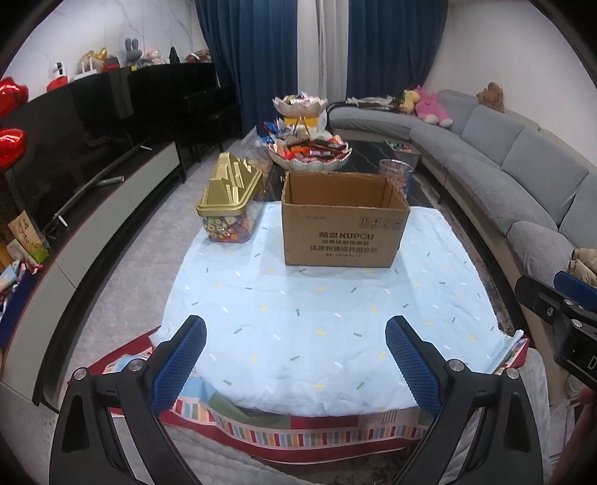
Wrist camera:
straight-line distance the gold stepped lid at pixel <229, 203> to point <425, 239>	0.502 meters.
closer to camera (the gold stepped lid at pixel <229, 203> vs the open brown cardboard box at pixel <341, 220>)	The open brown cardboard box.
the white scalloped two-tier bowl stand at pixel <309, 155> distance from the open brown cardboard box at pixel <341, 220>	0.386 meters.
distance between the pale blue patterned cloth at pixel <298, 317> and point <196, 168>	2.063 meters.
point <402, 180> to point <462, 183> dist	0.876 meters.
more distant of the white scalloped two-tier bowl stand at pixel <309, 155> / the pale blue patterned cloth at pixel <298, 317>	The white scalloped two-tier bowl stand.
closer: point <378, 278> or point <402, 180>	Point <378, 278>.
